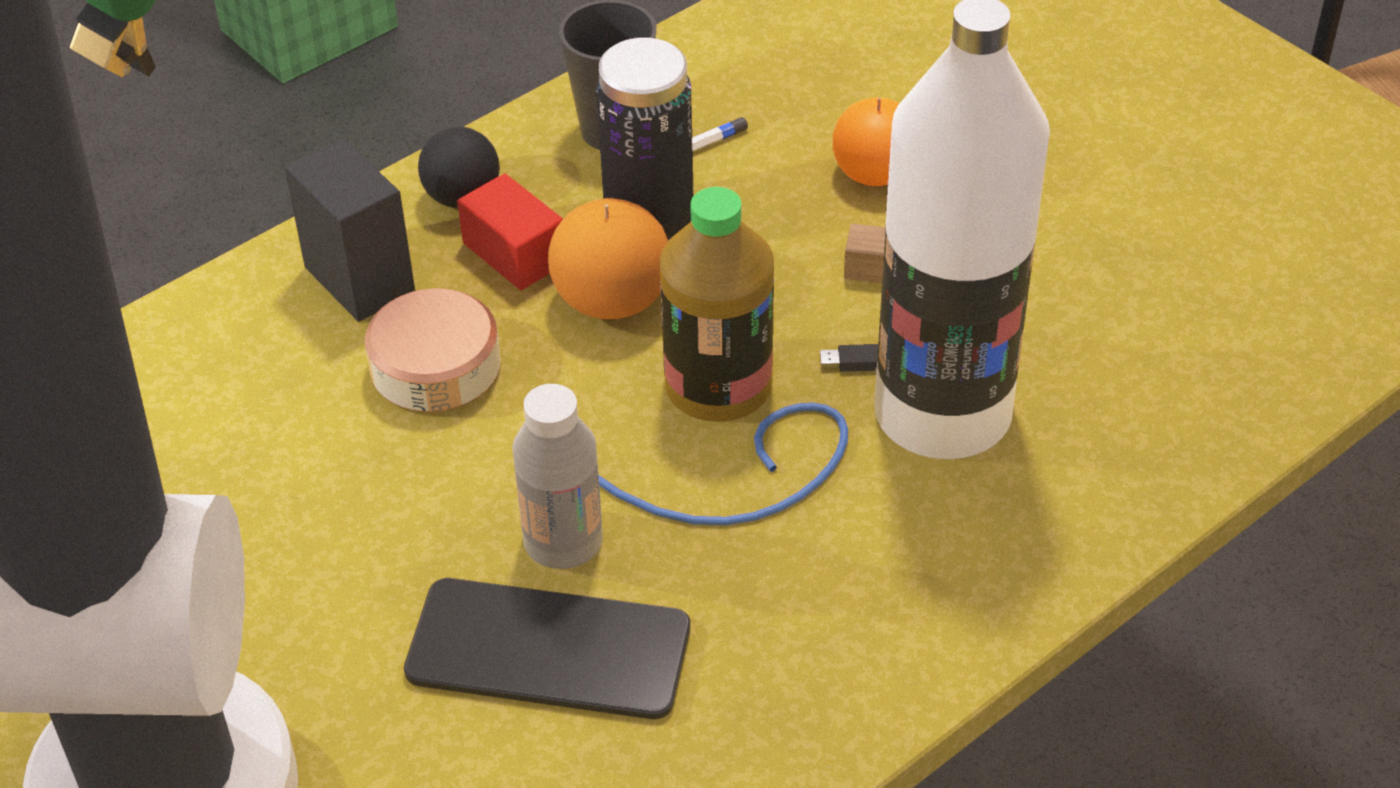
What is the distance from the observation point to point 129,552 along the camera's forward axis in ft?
3.339

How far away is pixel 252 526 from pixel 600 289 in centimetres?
26.6

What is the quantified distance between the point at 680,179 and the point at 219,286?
0.322m

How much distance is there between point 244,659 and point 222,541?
207 millimetres

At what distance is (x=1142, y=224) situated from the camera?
151.4 centimetres

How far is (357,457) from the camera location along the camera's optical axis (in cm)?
137.8

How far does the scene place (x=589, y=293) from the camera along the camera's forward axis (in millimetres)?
1414

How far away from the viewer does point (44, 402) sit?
3.093ft

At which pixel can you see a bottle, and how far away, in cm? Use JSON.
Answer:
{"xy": [717, 311], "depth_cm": 132.1}

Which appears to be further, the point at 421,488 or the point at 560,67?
the point at 560,67

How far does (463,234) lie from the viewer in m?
1.501

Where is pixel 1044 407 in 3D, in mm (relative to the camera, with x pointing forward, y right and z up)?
(1398, 220, -9)

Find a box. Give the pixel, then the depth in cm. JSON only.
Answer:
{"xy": [350, 228], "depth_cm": 140.2}

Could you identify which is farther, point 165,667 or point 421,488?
point 421,488

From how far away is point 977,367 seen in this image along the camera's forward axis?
1.311 metres

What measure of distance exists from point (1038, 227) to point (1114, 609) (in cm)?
32.9

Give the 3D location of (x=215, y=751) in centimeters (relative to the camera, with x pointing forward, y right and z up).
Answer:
(115.1, -25.5, -18.8)

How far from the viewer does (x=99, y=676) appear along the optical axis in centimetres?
103.4

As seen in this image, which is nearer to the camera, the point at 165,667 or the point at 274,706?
the point at 165,667
